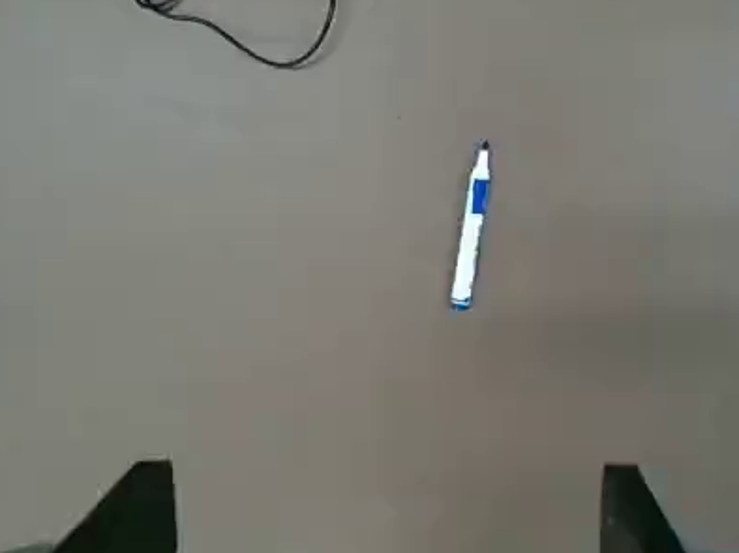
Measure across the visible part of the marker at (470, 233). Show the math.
Actual size ≈ 13.9 cm
Endpoints: (459, 310), (485, 143)
Size in the image = √((485 − 459)² + (310 − 143)²) = 169 px
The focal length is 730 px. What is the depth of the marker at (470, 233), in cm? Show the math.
Distance from the camera = focal length × actual size ÷ size in the image = 730 × 13.9 ÷ 169 = 60.0 cm
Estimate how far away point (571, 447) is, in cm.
62.3
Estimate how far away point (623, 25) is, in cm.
58.4
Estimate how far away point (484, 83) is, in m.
0.589
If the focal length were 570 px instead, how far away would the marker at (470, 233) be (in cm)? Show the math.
Distance from the camera = focal length × actual size ÷ size in the image = 570 × 13.9 ÷ 169 = 46.9 cm
